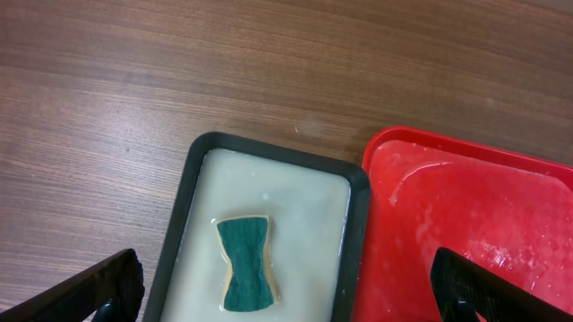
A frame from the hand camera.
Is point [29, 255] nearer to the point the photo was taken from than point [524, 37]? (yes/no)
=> yes
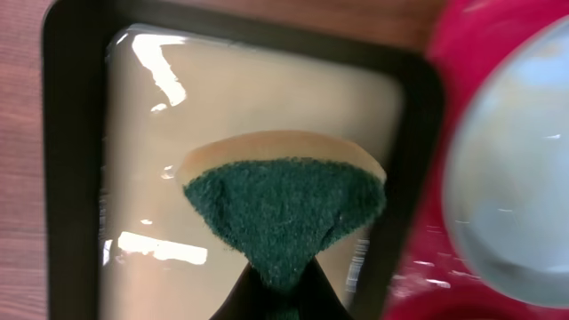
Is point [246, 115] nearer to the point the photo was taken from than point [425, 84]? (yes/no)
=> no
